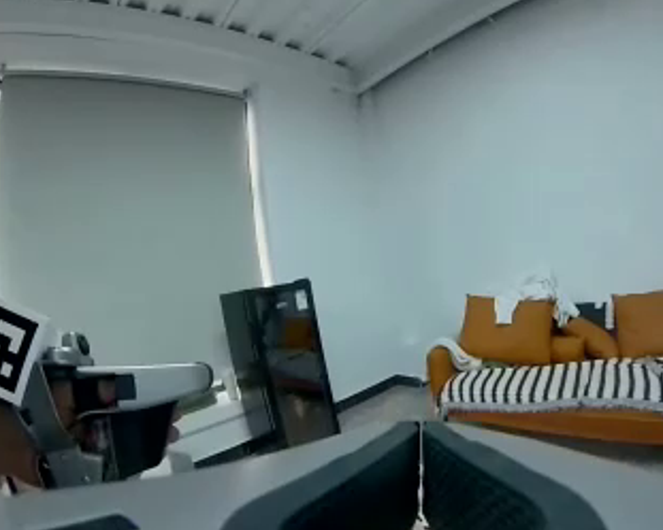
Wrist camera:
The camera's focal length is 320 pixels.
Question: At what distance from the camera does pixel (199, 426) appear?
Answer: Around 6.1 ft

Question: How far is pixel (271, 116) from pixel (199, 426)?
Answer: Around 7.1 ft

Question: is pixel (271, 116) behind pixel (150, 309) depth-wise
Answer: Yes

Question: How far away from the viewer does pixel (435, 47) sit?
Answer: Around 7.1 ft

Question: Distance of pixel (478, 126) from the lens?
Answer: Around 6.4 ft

